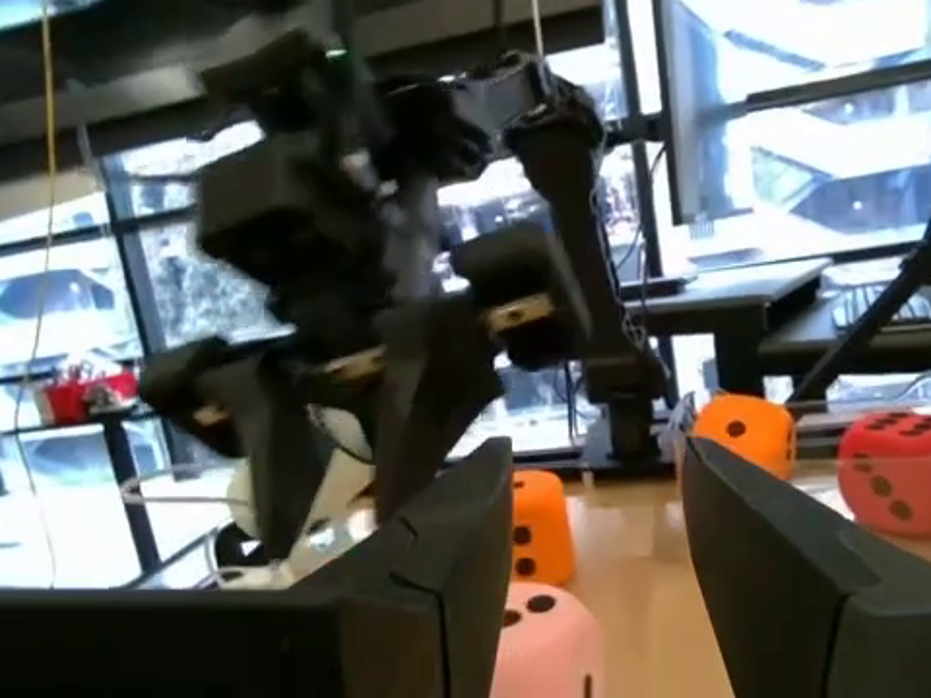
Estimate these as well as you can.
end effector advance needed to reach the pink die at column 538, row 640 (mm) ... 150
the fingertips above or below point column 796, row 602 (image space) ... above
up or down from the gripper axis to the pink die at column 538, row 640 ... down
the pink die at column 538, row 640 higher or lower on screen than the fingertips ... lower
